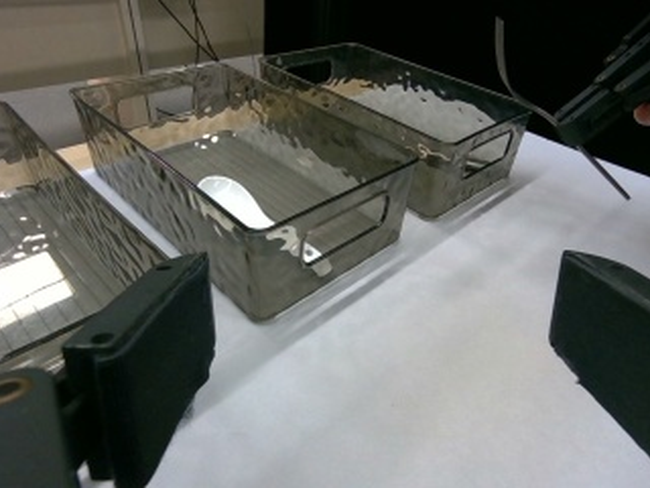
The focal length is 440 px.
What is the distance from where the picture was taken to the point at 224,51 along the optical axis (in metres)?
1.456

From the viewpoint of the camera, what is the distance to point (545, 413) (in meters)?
0.247

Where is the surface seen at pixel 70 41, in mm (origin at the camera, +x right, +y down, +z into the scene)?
(-659, -524, 1173)

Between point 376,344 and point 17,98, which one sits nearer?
point 376,344

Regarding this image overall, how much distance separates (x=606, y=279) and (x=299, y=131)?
1.199 ft

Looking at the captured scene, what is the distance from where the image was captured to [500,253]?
0.365m

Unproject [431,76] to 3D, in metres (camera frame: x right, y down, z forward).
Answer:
(0.123, -0.193, 0.501)

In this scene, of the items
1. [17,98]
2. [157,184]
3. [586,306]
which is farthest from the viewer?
[17,98]

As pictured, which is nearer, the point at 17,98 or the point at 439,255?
the point at 439,255

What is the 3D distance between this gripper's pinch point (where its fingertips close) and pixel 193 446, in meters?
0.167

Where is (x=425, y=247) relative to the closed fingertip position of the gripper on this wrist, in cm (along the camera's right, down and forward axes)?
(6.9, -0.5, 25.3)

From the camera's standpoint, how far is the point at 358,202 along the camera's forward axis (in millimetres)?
290

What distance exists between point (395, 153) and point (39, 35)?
1.183m

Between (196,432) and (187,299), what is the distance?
17.3 centimetres

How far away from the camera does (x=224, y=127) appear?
496 mm

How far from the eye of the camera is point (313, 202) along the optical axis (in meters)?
0.406

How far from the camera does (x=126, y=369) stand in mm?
65

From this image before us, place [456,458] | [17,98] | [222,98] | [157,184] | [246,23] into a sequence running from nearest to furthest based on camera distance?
[456,458]
[157,184]
[222,98]
[17,98]
[246,23]

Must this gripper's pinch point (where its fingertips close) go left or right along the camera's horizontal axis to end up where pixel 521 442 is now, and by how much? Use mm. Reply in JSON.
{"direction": "right", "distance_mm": 91}

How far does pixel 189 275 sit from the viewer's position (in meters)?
0.087

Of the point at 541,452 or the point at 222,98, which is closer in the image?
the point at 541,452

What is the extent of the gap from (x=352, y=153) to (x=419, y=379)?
19.8 centimetres

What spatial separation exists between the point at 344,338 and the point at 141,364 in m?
0.224

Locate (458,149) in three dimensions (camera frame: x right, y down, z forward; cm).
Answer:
(10.9, -7.7, 35.4)

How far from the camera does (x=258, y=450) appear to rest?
22.4 cm

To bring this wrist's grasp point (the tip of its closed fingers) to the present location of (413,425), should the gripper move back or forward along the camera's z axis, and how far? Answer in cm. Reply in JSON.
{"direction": "forward", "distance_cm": 12.6}

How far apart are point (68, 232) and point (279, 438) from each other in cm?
23.6
